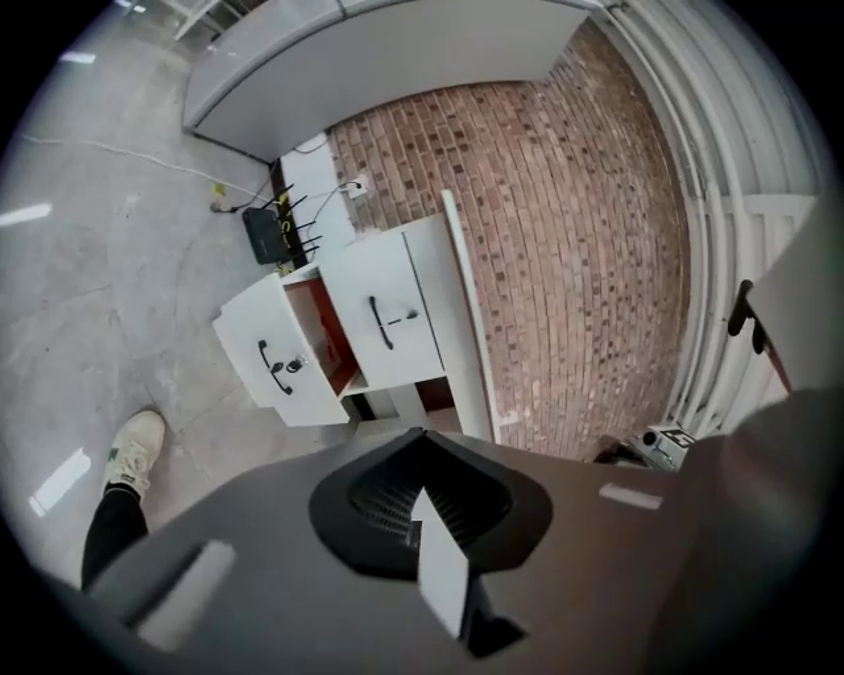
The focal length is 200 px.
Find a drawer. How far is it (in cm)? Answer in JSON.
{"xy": [371, 280], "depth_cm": 36.2}
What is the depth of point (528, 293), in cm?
90.3
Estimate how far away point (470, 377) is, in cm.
41.9
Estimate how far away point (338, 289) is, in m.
0.370
